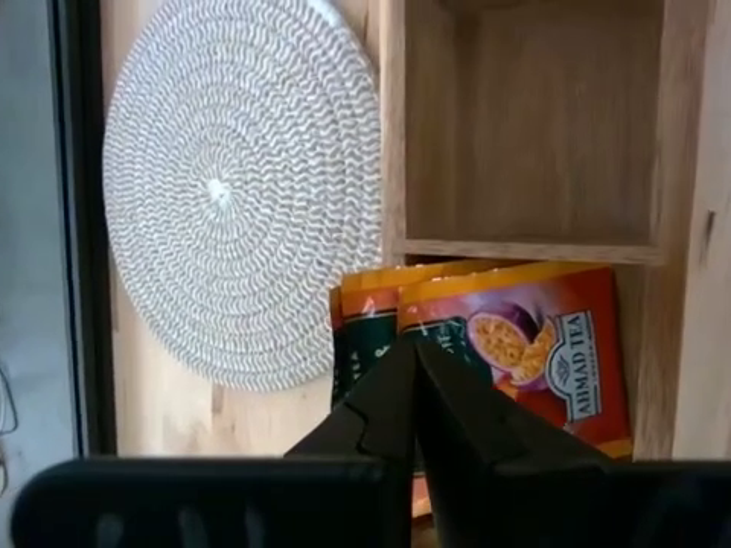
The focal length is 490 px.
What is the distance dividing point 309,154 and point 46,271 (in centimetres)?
211.7

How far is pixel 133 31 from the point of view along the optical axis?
0.874ft

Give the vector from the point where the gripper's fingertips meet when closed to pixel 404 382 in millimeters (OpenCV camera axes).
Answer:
(-5, -2, -27)

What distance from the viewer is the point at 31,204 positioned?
1909 millimetres

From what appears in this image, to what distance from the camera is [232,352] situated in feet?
0.82

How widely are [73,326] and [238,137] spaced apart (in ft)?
0.59

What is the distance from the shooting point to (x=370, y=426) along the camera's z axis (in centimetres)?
6.7

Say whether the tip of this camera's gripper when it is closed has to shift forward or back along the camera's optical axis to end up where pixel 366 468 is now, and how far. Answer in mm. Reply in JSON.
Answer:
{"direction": "back", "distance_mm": 74}

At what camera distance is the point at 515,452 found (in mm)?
60

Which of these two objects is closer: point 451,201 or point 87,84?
point 451,201

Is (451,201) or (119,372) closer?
(451,201)

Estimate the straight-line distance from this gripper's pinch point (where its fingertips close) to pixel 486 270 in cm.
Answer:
4.0

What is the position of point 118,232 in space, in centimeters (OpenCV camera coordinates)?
(-14.4, -2.4, 28.8)

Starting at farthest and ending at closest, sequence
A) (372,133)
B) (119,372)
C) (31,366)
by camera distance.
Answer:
(31,366), (119,372), (372,133)

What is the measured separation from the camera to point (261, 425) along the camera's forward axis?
25.7cm

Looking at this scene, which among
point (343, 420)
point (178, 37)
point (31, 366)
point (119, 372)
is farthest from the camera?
point (31, 366)

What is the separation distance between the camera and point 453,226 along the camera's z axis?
0.552ft

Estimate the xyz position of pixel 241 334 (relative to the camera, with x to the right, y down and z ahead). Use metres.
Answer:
(-0.061, 0.030, 0.245)

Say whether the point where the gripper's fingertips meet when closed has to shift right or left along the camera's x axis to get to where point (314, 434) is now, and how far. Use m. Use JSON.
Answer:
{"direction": "left", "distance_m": 0.018}

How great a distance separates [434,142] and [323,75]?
6.7 centimetres

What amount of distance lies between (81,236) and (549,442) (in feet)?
1.02

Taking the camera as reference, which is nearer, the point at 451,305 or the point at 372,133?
the point at 451,305

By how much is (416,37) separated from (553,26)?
0.148ft

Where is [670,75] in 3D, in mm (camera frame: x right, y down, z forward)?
(66, -43, 104)

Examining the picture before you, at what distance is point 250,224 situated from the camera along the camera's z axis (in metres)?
0.23

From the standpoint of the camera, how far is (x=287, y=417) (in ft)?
0.81

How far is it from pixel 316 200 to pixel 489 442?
0.16 metres
